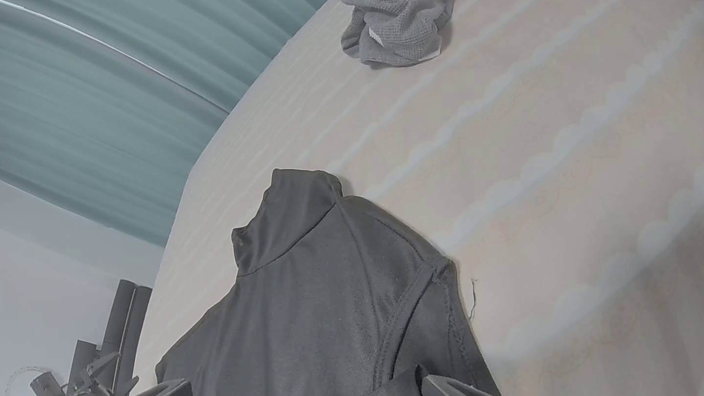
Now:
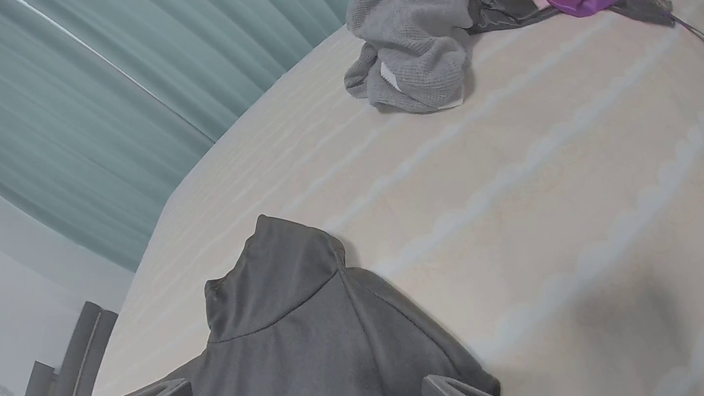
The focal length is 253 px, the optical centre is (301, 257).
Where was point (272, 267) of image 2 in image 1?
[286, 207]
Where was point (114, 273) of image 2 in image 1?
[144, 249]
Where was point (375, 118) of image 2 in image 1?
[368, 74]
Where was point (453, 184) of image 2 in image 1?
[426, 122]
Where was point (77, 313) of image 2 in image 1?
[113, 292]
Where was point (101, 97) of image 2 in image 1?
[112, 84]
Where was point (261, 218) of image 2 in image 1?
[275, 172]
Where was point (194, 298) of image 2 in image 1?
[223, 248]
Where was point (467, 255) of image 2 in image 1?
[434, 175]
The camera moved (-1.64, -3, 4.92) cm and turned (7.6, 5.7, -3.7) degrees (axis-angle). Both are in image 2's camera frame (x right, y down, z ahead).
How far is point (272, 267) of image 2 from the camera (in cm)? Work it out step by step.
In image 1: (286, 207)
Lens distortion: small
With the camera's turn undone = (286, 207) rotated by (-7.6, -5.7, 3.7) degrees = (263, 239)
Parallax in y = 239 - 267 = -28 px
Pixels from centre = 239 - 257 = -18 px
Depth = (focal length · move down - pixels from centre · move ahead) / parallax = (253 · (-3) - (-18) · 4.92) / (-28) = (-759 - (-88.56)) / (-28) = -670.44 / (-28) = 23.9 cm
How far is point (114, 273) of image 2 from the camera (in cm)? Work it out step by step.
In image 1: (144, 249)
Lens distortion: too large to triangulate
Estimated depth ≈ 216.5 cm
